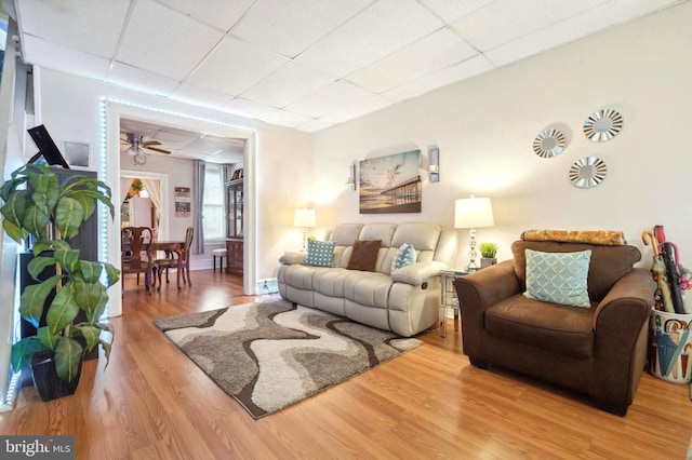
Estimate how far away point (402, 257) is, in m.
3.322
